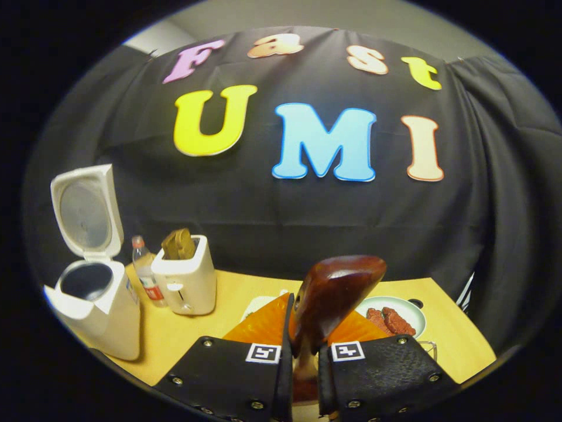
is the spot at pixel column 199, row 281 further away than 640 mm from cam no
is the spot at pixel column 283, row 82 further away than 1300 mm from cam no
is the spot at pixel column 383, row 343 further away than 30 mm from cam yes
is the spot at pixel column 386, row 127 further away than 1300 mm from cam no
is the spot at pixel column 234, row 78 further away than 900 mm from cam no
